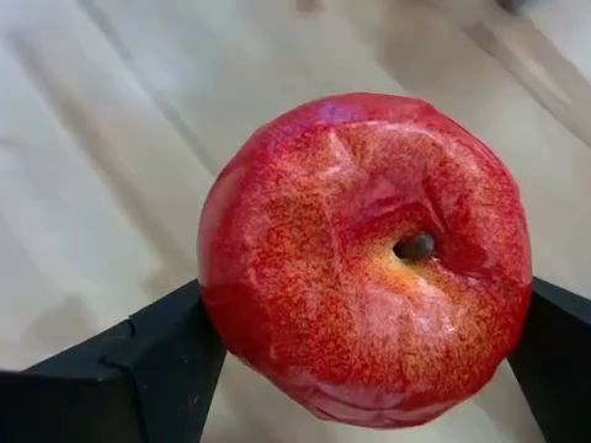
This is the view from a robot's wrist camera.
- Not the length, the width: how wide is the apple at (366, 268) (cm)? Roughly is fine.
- 7 cm, roughly.
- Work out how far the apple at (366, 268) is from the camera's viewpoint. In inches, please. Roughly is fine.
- It's about 3 in away.
